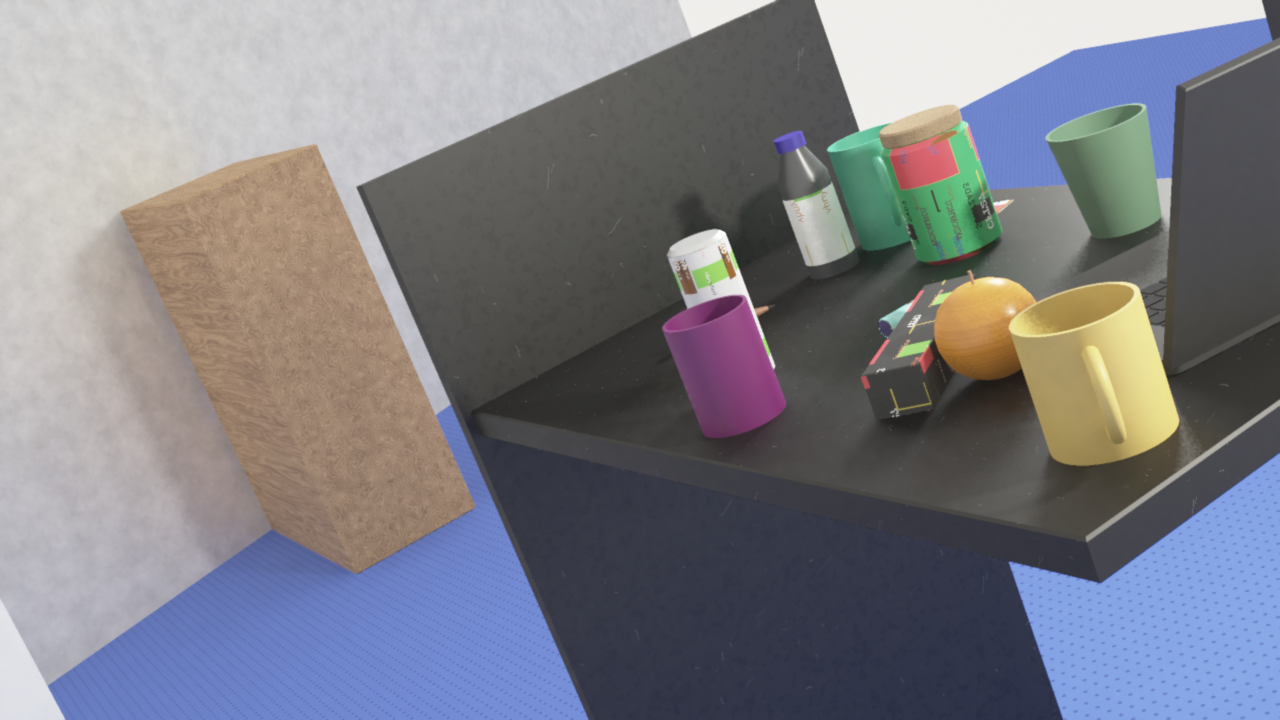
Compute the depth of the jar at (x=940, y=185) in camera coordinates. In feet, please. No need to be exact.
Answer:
5 feet
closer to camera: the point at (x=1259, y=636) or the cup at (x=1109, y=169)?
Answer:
the cup at (x=1109, y=169)
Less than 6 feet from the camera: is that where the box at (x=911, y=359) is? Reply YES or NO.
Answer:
YES
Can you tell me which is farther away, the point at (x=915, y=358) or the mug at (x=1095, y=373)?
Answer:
the point at (x=915, y=358)
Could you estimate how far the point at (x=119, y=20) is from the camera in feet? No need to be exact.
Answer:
15 feet
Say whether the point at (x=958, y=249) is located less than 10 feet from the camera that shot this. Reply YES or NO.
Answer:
YES
